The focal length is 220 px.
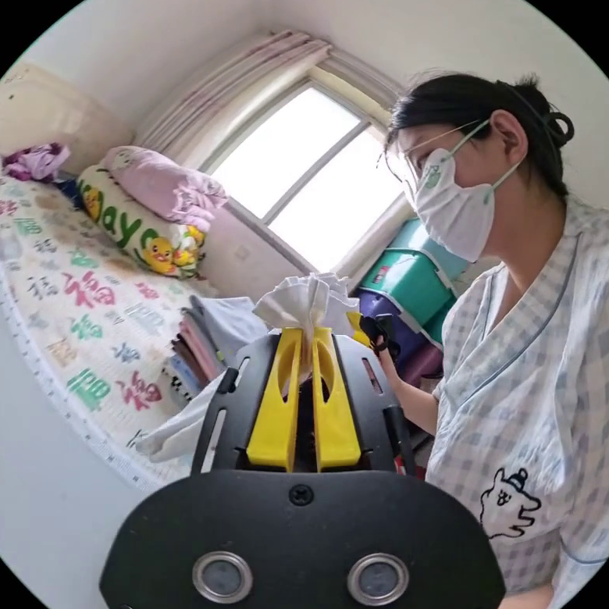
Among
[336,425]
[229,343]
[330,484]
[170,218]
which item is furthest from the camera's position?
[170,218]

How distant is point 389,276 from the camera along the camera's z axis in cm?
119.5

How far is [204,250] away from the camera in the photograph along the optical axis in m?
1.513

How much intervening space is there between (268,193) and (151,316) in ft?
4.622

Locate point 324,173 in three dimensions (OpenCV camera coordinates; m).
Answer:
(0.164, -1.115, 1.683)

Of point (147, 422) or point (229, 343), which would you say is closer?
point (147, 422)

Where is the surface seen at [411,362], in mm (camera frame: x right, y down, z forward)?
(609, 321, 1119)

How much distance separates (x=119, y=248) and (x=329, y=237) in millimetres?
1481

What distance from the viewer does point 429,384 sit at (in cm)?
97.0

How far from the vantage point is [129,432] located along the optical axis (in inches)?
13.20

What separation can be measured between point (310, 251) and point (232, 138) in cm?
124.7

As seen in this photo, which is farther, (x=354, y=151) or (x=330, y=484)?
(x=354, y=151)

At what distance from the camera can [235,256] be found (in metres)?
1.545

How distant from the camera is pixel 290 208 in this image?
5.648ft

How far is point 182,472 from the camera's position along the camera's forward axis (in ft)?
1.139

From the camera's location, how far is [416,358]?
110.9cm

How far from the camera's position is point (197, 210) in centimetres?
107.7

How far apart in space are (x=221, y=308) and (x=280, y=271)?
0.926 metres

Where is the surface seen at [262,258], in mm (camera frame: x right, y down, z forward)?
(-303, -339, 1561)

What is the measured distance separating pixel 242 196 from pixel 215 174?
34.7 cm

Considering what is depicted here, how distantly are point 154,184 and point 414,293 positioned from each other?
143.4 cm

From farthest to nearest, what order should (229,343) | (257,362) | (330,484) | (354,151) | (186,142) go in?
1. (354,151)
2. (186,142)
3. (229,343)
4. (257,362)
5. (330,484)

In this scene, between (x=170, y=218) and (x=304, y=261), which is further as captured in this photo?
(x=304, y=261)
